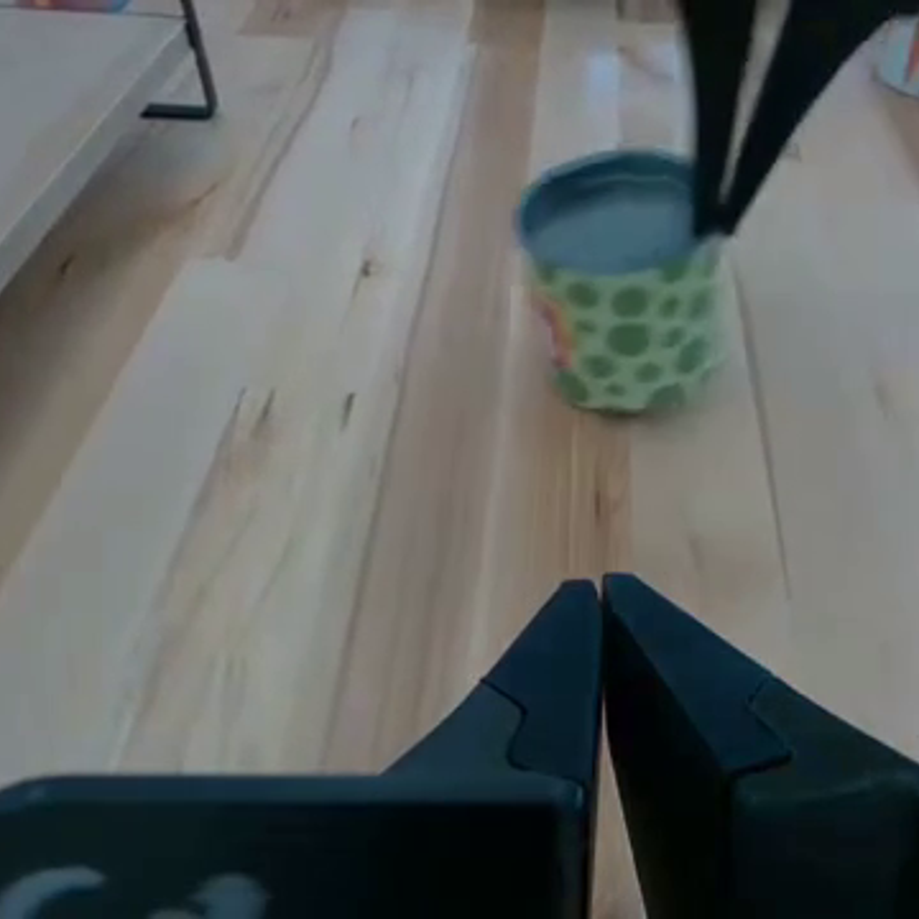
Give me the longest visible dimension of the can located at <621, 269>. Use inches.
3.3 in
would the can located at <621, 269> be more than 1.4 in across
yes
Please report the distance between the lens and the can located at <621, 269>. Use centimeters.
23.6 cm
